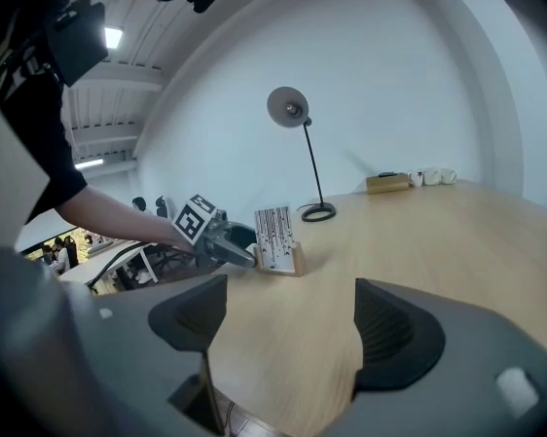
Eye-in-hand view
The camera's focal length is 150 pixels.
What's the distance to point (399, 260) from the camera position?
21.3 centimetres
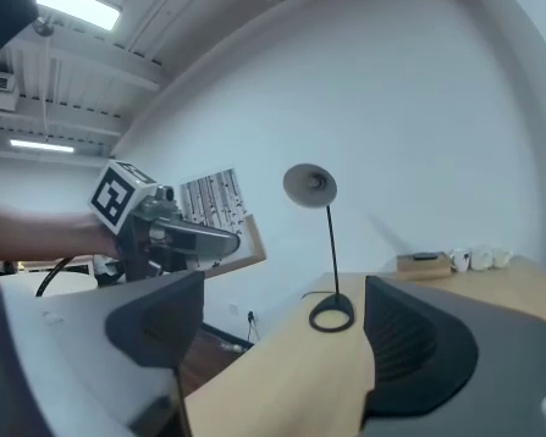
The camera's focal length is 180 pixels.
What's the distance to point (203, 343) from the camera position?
150.9 centimetres
